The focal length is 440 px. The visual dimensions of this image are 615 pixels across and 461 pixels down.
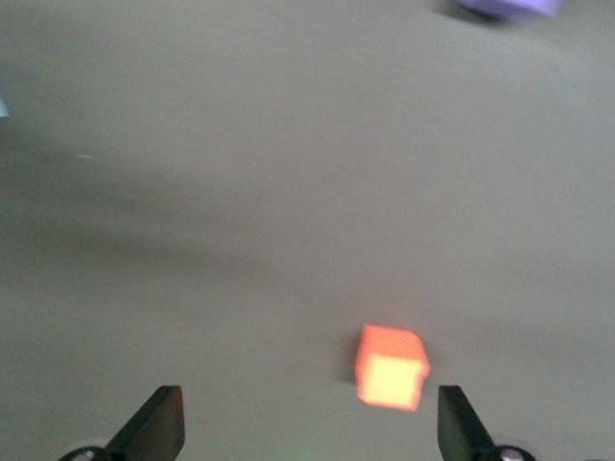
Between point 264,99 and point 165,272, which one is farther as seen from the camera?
point 165,272

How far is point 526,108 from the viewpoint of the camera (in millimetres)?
433

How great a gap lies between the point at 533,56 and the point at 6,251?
602mm

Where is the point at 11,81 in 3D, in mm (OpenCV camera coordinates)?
(-292, -147, 448)

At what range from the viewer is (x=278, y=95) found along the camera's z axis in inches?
17.34

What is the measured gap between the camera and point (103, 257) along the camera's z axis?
504mm

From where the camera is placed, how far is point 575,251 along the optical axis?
47.8 centimetres

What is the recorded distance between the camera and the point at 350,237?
1.588 feet

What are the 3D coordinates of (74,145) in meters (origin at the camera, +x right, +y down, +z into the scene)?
(-0.241, -0.088, 0.465)

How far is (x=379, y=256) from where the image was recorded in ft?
1.60

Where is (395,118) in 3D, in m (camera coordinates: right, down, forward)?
(0.090, -0.114, 0.442)

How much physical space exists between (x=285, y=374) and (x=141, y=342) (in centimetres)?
18.1

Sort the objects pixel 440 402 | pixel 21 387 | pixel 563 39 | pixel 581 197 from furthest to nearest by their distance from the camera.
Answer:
1. pixel 21 387
2. pixel 581 197
3. pixel 563 39
4. pixel 440 402

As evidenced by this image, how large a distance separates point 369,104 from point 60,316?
0.44 m

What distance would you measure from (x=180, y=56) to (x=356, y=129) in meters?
0.19

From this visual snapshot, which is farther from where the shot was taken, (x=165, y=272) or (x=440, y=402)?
(x=165, y=272)

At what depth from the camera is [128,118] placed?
45.4cm

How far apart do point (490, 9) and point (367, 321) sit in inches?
13.68

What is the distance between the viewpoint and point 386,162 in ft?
1.50

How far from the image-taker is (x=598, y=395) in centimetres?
53.7

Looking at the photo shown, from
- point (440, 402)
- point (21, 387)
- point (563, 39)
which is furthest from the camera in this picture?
point (21, 387)

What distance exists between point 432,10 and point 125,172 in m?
0.35
